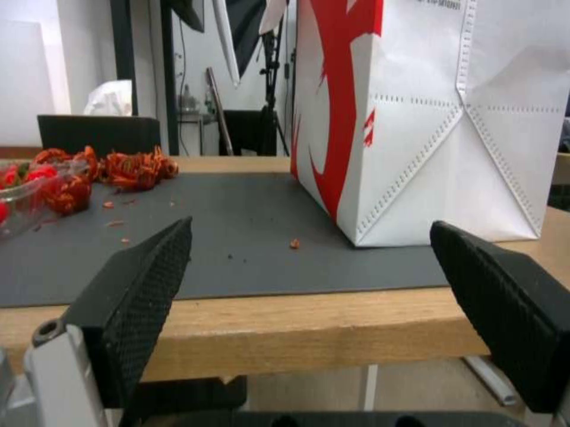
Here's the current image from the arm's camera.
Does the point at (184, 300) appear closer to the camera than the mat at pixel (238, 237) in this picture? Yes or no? Yes
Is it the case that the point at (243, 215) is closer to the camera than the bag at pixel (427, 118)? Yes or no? No
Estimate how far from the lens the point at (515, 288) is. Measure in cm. Roughly 8 centimeters from the viewpoint.
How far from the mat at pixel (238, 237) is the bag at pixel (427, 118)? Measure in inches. Around 7 inches.
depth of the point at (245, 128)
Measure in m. It's roughly 2.77 meters from the lens.
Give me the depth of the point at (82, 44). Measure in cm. 77 centimeters, roughly.
